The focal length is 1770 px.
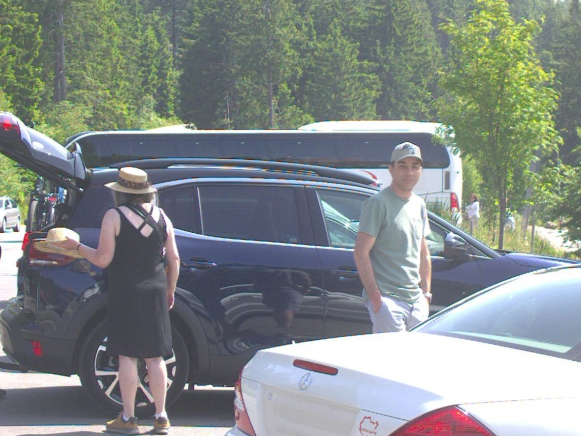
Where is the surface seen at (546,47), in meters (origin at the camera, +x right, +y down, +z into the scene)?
(3.88, -2.57, 27.05)

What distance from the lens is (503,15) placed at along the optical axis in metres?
27.4

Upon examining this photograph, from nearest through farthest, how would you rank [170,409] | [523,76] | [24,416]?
1. [170,409]
2. [24,416]
3. [523,76]

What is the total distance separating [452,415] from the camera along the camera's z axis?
5.43 metres

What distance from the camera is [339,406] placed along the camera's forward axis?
5.77 m

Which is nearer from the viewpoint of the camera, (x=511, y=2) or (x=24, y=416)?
(x=24, y=416)

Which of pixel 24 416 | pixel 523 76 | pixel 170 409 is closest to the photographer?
pixel 170 409

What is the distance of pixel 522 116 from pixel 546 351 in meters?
21.5

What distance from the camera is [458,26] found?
27.1m

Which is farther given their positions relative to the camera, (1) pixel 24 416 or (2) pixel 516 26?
(2) pixel 516 26

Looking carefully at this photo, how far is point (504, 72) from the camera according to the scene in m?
27.1

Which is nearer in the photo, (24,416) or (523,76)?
(24,416)

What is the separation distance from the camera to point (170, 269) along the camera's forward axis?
1059 cm

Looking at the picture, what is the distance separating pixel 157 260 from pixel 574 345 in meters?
4.55

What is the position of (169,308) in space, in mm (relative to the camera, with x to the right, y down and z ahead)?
(-723, 535, 10553)

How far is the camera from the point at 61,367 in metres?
11.3

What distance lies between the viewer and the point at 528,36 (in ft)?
86.7

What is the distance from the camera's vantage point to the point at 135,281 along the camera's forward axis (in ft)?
34.5

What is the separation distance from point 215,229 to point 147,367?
127cm

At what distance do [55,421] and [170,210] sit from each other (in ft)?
5.41

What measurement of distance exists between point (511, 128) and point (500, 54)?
45.2 inches

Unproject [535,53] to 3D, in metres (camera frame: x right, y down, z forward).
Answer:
(3.71, -2.47, 26.96)

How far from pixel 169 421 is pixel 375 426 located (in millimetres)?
5135
